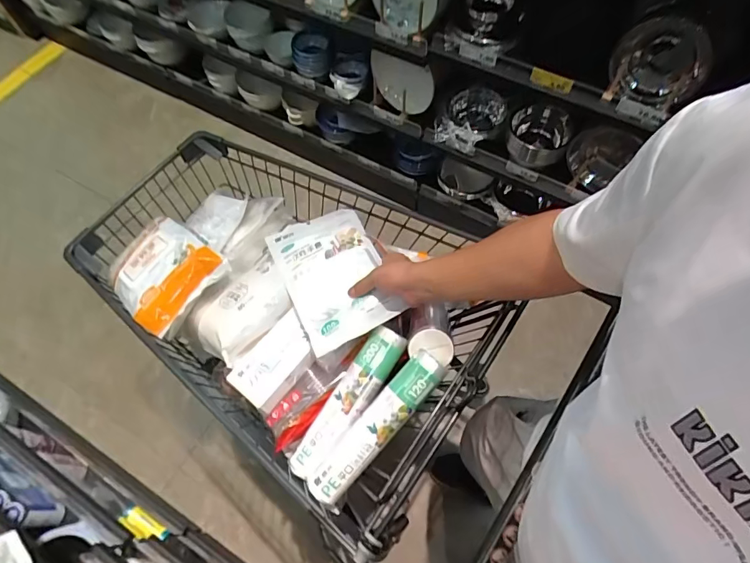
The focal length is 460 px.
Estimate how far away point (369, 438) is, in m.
0.629
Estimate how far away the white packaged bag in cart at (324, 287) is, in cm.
75.1
